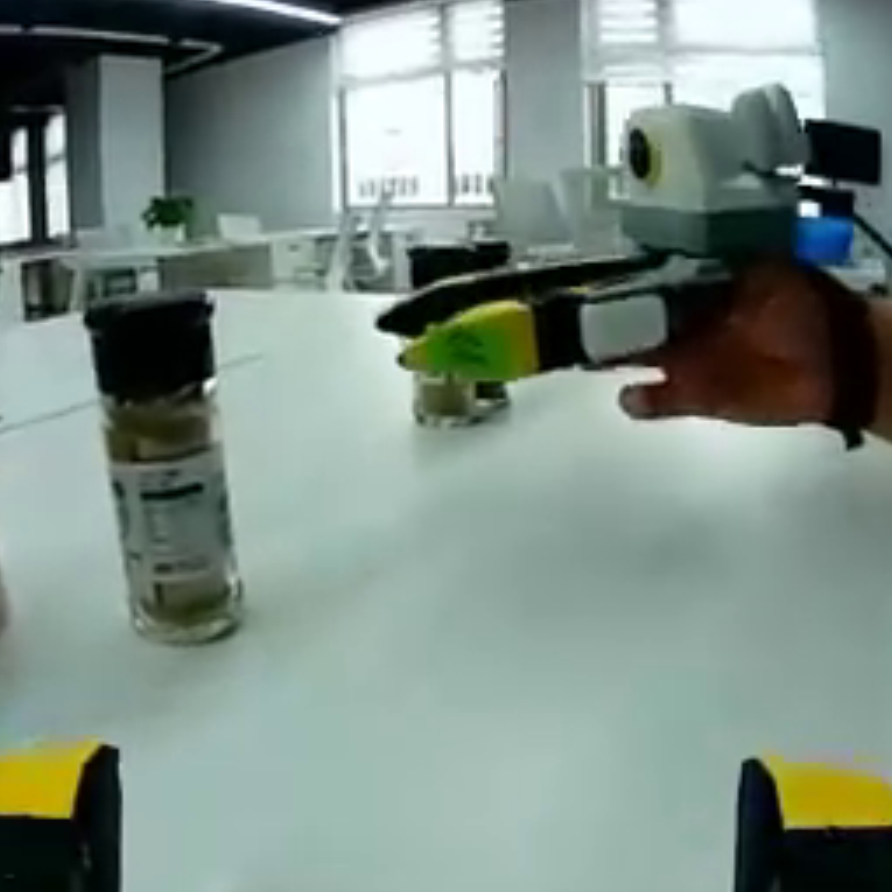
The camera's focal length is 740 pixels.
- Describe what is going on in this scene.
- A hand wearing or holding a gripper device with a camera on top reaches in from the right over a white table, near a glass jar with a dark cap. Another dark-capped glass jar stands on the left, and the yellow and black tips of the gripper taking the photo show at the bottom corners. Behind the table is a bright room with large windows, desks and chairs.
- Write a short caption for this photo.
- A hand-operated gripper reaches across a white table set with glass spice jars in a bright office.
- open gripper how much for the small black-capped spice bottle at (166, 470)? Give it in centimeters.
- About 3.4 centimetres.
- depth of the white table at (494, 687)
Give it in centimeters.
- Around 20.0 centimetres.
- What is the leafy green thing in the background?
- A potted plant
